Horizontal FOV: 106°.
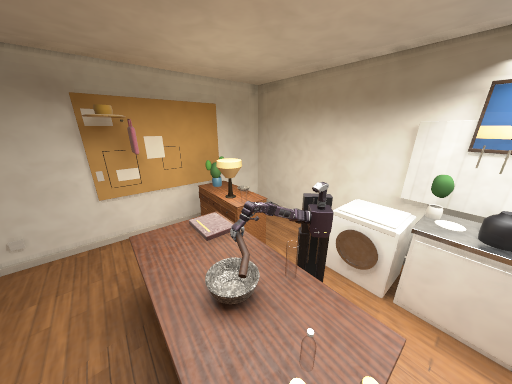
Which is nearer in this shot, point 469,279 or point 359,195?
point 469,279

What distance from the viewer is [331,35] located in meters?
1.925

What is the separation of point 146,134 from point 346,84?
10.504ft

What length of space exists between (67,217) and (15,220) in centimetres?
48.1

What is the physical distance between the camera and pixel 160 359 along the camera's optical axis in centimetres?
160.7

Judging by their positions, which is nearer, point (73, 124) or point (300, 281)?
point (300, 281)

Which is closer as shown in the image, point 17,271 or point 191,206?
point 17,271

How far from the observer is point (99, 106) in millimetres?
2376

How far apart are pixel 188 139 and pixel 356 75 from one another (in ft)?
9.467

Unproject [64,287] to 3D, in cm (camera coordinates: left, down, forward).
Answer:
(230.5, 114.9, 231.9)

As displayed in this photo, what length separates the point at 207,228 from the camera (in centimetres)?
202.8

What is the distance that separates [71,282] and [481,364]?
4.227 meters

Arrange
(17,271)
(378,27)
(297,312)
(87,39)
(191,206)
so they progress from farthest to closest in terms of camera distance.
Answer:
(191,206) > (17,271) > (87,39) > (378,27) > (297,312)

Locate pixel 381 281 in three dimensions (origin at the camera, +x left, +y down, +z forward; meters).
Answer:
(-1.382, 0.986, 2.122)

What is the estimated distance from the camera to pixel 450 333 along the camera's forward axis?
1779 mm

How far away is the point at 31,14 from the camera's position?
157.1 cm

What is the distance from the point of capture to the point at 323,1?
4.592 ft

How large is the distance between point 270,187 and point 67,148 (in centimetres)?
358.4

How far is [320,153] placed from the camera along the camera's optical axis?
3.425 meters

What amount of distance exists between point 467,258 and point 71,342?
11.450ft

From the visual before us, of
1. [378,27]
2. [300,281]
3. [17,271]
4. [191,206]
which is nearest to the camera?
[300,281]

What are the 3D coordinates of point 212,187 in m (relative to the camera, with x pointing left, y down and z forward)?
(0.741, -0.077, 3.283)

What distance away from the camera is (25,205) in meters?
2.510
